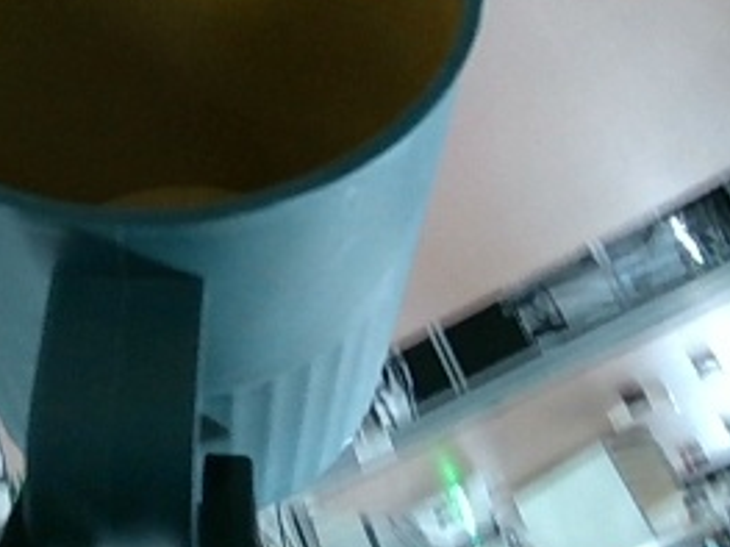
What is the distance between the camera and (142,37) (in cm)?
18.9

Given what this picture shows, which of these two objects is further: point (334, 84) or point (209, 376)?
point (334, 84)

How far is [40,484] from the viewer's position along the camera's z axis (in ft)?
0.38

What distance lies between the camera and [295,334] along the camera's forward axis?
0.472 feet

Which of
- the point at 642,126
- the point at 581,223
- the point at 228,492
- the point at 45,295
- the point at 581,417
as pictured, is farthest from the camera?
the point at 581,417

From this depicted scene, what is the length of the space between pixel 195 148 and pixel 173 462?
0.11 meters

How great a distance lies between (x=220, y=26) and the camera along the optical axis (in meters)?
0.19

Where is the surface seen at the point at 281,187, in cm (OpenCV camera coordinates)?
(-1.0, -1.0, 12.4)

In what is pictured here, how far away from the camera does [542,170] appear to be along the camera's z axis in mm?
1265

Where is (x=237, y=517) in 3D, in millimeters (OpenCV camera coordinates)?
(-17, 32, 144)

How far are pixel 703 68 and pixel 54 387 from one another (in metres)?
1.18

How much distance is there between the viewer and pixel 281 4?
184mm

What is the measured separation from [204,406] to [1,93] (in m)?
0.07

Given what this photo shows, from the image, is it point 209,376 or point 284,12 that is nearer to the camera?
point 209,376

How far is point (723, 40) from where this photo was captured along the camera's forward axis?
1.16 meters

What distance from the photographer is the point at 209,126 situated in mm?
208

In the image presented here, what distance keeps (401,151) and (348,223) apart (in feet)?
0.04

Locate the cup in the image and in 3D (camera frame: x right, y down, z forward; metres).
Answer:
[159, 137], at (-0.040, -0.027, 0.207)
